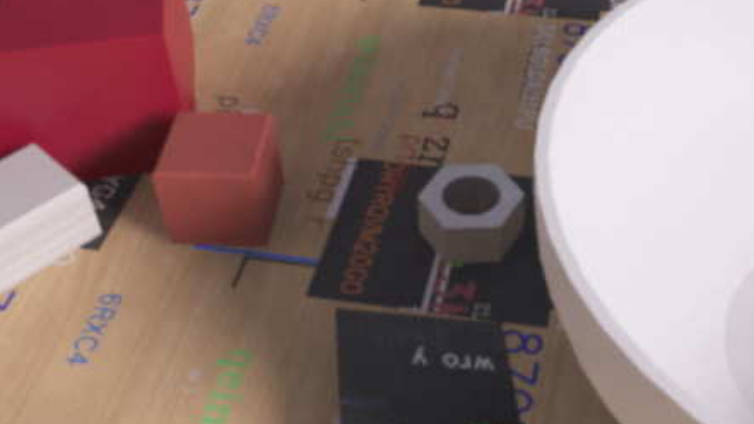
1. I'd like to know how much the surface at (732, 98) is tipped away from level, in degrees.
47°
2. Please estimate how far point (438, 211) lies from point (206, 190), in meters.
0.079m
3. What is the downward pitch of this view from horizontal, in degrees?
43°
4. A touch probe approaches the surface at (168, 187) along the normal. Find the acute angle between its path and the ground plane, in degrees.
0°
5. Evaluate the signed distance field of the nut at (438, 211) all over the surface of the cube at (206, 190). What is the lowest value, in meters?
0.053m
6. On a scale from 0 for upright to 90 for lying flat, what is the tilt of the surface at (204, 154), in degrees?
90°
